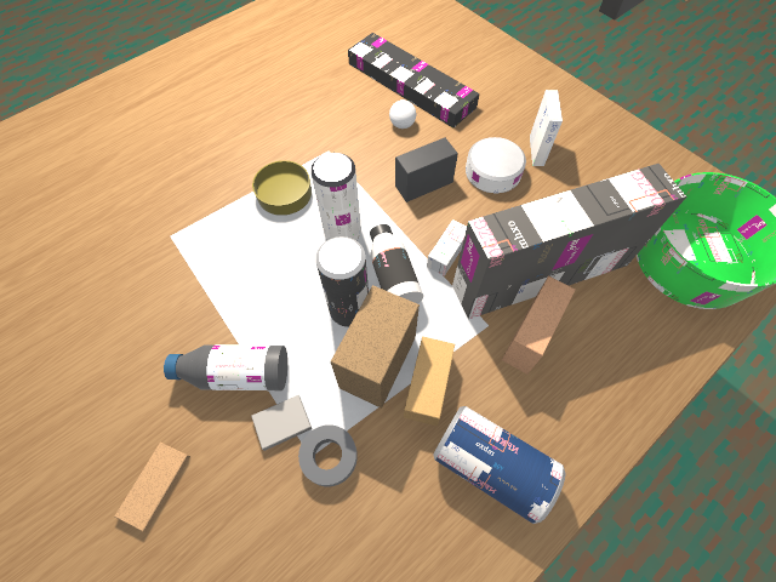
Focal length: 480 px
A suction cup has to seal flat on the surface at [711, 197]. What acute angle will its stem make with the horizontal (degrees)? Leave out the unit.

6

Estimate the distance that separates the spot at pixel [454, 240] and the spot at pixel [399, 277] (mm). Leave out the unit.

101

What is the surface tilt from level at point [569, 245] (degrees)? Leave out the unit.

90

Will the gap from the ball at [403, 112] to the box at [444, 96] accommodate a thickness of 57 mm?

No.

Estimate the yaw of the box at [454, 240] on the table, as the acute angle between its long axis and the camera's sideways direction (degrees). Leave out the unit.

58

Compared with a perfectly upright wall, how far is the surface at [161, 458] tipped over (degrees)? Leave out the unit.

90

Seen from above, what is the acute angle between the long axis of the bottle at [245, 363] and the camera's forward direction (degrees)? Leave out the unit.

89

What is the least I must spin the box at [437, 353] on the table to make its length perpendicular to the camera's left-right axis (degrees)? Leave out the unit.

15

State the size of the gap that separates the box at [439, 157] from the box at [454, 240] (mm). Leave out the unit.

74

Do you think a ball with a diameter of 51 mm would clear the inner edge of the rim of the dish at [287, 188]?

Yes.

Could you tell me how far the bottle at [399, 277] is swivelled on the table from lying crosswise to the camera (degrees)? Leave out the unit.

73

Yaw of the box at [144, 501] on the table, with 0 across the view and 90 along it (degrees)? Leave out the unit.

67

